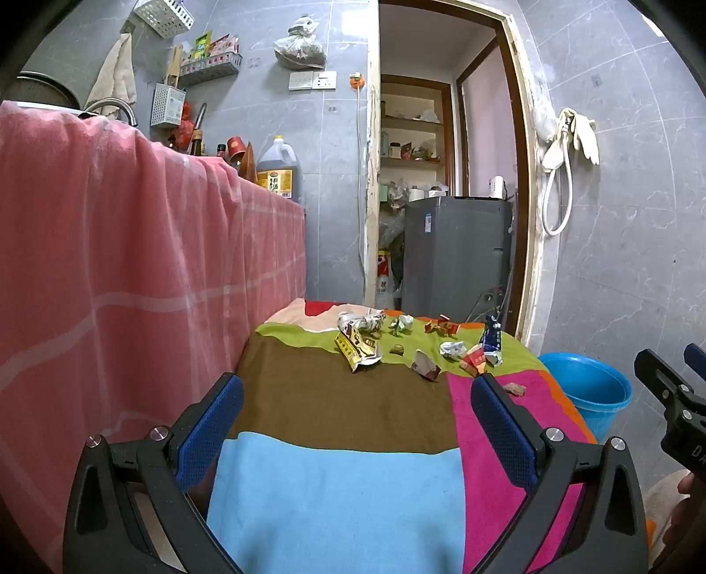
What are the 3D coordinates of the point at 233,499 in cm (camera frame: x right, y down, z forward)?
(-8.8, 14.7, 14.2)

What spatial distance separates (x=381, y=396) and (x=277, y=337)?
15.7 centimetres

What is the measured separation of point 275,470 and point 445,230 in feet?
4.252

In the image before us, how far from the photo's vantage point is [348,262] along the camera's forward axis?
0.920 m

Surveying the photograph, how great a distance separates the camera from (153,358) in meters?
0.147

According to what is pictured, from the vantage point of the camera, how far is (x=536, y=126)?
77.2cm

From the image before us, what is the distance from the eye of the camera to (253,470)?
0.171m

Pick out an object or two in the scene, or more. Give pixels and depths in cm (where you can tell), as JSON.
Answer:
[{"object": "oil jug", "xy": [277, 170], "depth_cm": 74.7}, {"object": "yellow wrapper", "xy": [360, 346], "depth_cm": 36.1}, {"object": "small brown scrap", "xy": [514, 389], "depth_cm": 29.4}, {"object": "striped colourful cloth", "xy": [344, 405], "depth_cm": 26.1}, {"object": "blue bucket", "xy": [591, 389]}, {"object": "blue wrapper", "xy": [492, 340], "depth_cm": 45.4}]

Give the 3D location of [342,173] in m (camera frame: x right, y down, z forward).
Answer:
(-0.040, -0.415, 0.842)

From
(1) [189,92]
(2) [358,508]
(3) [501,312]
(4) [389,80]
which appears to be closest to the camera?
(2) [358,508]

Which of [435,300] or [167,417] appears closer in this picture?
[167,417]

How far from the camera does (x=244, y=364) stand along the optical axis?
293 mm

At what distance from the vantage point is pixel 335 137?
806mm

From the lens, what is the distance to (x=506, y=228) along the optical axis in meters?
1.288

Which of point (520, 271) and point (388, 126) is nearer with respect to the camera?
point (520, 271)

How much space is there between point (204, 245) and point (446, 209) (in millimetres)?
1254

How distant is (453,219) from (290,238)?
96.6 centimetres

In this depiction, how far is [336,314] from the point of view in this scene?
1.626ft
